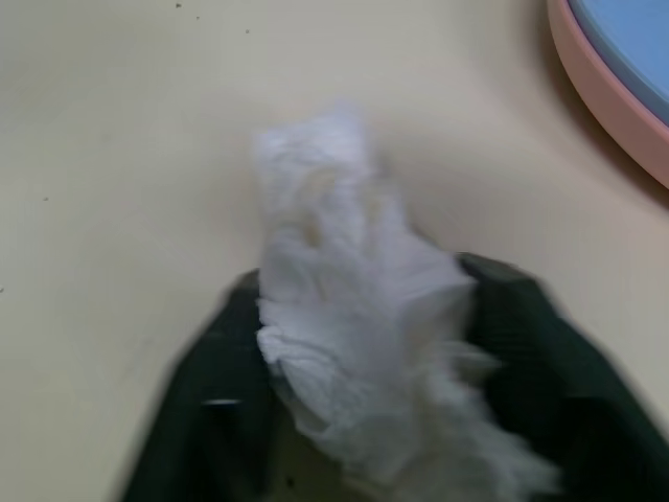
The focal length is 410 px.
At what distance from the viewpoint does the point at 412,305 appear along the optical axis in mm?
70

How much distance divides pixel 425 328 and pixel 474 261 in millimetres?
18

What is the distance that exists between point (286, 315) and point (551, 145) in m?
0.119

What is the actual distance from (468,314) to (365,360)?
0.071ft

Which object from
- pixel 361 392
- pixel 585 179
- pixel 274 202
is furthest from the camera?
pixel 585 179

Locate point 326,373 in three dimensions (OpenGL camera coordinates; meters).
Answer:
(-0.001, -0.020, -0.066)

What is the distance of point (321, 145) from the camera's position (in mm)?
97

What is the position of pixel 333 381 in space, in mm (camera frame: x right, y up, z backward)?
(0, -21, -66)

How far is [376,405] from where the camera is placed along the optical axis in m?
0.064

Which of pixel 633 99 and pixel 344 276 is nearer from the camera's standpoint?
pixel 344 276

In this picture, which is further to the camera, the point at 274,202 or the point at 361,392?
the point at 274,202

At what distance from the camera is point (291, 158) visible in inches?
3.80

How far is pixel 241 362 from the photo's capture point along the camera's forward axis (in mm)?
61

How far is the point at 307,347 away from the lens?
2.69 inches

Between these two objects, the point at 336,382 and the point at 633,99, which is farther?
the point at 633,99

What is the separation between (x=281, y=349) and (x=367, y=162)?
49 mm

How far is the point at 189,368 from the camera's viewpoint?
0.202 feet

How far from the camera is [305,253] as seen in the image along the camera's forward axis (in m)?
0.075

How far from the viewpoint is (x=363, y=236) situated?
0.249ft

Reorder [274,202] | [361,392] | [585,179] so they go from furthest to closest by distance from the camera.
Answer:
[585,179], [274,202], [361,392]

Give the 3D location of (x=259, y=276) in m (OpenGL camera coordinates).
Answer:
(-0.014, -0.005, -0.079)
